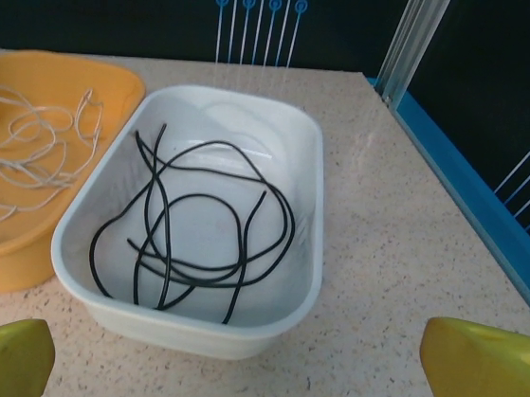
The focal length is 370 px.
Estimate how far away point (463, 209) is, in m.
0.38
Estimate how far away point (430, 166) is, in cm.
42.6
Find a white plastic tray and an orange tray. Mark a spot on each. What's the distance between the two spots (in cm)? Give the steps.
White plastic tray: pixel (281, 139), depth ~ 37.0 cm
Orange tray: pixel (5, 256), depth ~ 21.1 cm
Difference in the image plane ~ 20.2 cm
Depth difference = 37.0 - 21.1 = 15.9 cm
Total distance = sqrt(difference in the image plane**2 + depth difference**2) = sqrt(20.2**2 + 15.9**2) = 25.7 cm
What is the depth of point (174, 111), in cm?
36.6
